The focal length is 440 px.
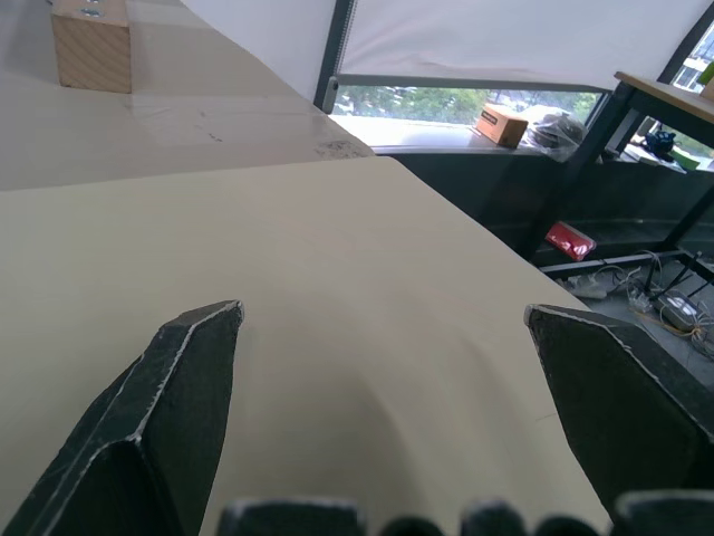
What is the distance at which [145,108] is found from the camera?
23.2 cm

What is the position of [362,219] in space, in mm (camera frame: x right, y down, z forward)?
(5, -20, 186)

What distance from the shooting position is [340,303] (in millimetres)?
139

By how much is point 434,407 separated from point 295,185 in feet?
0.39

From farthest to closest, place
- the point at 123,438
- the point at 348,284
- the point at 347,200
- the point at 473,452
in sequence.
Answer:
1. the point at 347,200
2. the point at 348,284
3. the point at 473,452
4. the point at 123,438

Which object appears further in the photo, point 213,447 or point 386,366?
point 386,366

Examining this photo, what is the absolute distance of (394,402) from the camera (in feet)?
0.37

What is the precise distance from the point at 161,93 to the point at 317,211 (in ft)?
0.46

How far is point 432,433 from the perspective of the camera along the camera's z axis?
11.0 cm

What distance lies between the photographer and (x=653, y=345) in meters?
0.07

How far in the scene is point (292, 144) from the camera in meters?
0.25

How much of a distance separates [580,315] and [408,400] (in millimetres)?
50

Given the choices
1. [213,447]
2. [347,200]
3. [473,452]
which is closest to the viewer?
[213,447]

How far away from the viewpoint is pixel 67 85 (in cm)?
22.5

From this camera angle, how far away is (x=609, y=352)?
0.07 meters

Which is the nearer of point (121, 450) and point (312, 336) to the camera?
point (121, 450)

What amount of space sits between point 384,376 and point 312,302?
0.03 m

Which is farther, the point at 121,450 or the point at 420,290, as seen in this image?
the point at 420,290

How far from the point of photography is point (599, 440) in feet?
0.25

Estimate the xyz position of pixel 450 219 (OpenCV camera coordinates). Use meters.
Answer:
(0.048, -0.023, 0.213)

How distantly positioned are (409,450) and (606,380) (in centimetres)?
4.9

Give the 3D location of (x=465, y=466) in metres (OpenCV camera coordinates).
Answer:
(0.028, 0.048, 0.106)

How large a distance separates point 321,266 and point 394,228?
49 mm
